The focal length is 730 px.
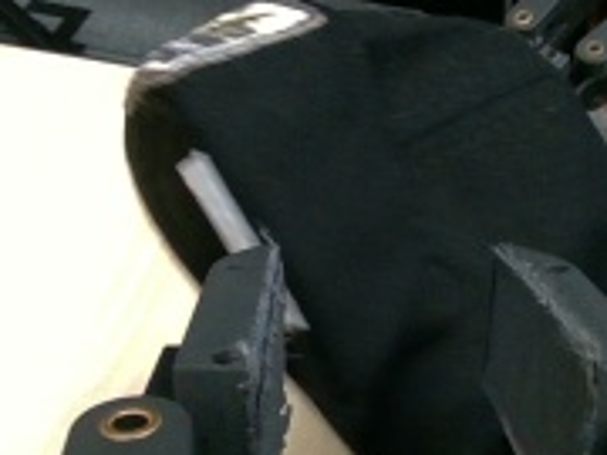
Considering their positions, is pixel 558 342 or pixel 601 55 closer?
pixel 558 342

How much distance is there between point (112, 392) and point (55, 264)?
0.085m

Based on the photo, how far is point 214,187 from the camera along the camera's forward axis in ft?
0.474

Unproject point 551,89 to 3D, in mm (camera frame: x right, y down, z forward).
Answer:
(63, -35, 185)

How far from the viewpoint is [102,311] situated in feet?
1.189

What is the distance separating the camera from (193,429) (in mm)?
70

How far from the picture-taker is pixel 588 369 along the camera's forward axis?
2.86 inches

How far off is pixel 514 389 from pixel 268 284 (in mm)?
35

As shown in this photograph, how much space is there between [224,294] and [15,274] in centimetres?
31.7

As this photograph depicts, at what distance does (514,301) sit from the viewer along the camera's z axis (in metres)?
0.095

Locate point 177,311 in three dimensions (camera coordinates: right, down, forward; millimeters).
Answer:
(-62, 42, 364)

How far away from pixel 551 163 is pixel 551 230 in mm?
17

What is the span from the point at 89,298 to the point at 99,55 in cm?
124.5

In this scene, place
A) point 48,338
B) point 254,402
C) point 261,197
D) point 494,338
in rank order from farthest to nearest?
point 48,338 → point 261,197 → point 494,338 → point 254,402

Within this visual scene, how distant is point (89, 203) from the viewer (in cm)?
41.0

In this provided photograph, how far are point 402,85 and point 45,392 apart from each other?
0.787 feet

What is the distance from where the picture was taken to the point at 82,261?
0.383m

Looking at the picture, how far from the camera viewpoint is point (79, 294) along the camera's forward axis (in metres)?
0.369

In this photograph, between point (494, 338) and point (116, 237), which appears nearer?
point (494, 338)

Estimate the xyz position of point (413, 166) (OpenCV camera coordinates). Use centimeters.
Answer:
(2.5, -1.4, 16.6)

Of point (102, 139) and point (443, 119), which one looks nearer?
point (443, 119)

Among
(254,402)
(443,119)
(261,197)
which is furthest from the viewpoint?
(443,119)

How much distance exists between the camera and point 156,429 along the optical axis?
0.068 metres
